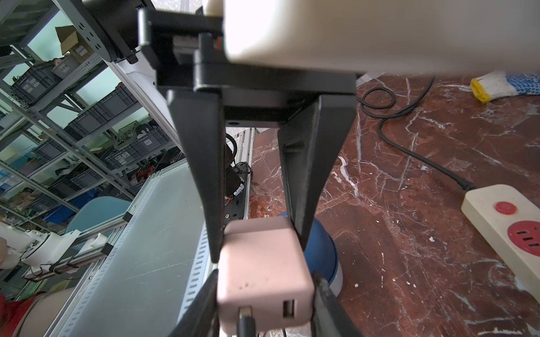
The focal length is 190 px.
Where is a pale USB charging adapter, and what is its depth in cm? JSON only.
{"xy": [265, 281], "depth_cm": 7.7}
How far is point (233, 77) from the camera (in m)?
0.074
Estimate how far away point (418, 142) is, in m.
0.359
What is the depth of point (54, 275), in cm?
68.7
